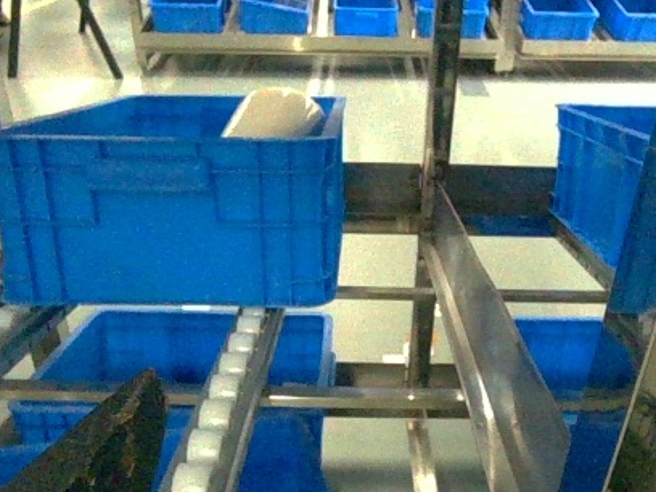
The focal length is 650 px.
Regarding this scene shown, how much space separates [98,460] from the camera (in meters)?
0.082

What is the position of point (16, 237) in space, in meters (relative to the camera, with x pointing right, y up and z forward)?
(-0.277, 0.008, 0.607)

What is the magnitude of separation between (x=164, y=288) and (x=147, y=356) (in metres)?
0.578

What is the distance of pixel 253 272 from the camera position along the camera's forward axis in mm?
604

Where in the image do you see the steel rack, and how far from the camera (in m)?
[439,153], 0.952 m

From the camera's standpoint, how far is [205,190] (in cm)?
57.7

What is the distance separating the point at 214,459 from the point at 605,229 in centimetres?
54.1

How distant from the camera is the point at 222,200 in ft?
1.902

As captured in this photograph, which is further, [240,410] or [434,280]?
[434,280]

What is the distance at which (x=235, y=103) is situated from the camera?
3.080 feet

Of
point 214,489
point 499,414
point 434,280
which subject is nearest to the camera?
point 214,489

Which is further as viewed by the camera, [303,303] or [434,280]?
[434,280]

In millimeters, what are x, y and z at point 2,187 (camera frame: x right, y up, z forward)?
(-282, 51, 589)

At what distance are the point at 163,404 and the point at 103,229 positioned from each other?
0.529m

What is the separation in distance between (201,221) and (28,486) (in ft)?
1.707

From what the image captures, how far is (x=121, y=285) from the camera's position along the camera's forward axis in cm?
61.9

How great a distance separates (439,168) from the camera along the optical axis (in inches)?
37.82

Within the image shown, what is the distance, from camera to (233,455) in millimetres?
447
